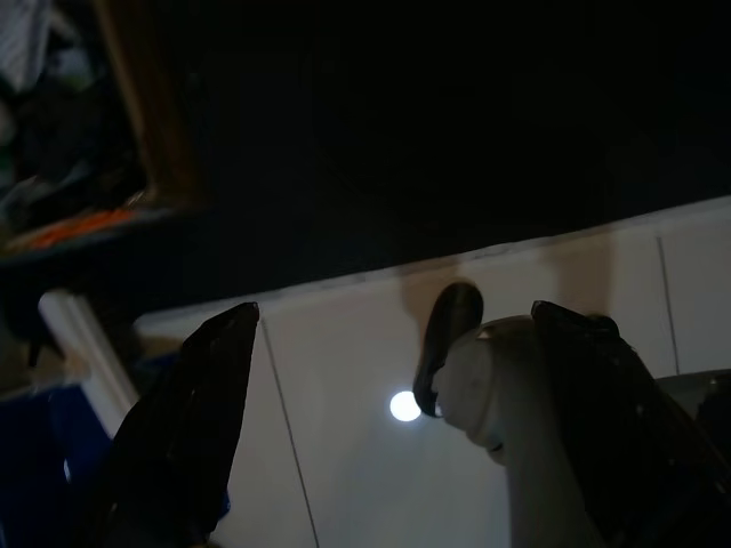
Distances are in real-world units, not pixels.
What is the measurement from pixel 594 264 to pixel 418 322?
267mm

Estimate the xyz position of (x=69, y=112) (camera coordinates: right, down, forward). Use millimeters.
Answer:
(-344, -183, 526)

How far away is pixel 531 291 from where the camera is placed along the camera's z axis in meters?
0.67

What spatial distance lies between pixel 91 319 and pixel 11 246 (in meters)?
0.14

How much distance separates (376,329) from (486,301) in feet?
0.54

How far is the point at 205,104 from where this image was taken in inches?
25.27

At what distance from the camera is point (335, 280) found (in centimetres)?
66.6

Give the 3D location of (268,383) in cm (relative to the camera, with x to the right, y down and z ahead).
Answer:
(-14.9, 16.2, 68.2)

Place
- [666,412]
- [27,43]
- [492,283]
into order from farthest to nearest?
[492,283] → [27,43] → [666,412]

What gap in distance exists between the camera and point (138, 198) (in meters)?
0.50

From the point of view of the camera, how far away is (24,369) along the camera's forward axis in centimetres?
70.0

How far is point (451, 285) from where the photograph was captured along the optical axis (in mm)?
670

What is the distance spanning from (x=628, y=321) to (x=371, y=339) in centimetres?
37.4

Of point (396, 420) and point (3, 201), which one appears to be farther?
point (396, 420)

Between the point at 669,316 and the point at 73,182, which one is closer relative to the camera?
the point at 73,182

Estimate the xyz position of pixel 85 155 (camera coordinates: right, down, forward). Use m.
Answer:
(-0.329, -0.135, 0.532)

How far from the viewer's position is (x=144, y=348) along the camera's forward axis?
68.4 cm

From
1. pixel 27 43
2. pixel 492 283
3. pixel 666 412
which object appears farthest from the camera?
pixel 492 283

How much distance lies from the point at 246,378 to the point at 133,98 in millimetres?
506

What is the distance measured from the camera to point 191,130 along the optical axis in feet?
2.12

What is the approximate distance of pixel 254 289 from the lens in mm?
668

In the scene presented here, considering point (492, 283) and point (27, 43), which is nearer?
point (27, 43)

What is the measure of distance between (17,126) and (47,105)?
4.2cm
